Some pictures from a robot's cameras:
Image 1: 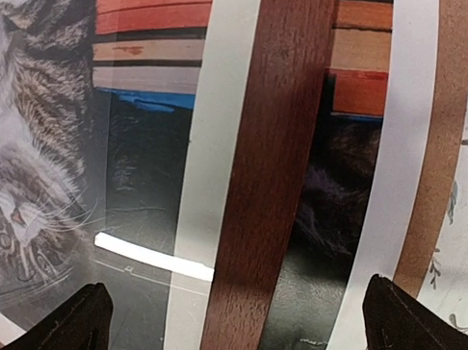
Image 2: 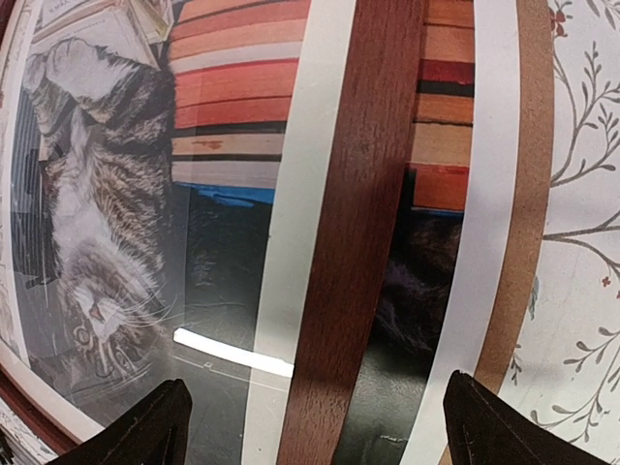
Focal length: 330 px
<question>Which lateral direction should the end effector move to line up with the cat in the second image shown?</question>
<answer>left</answer>
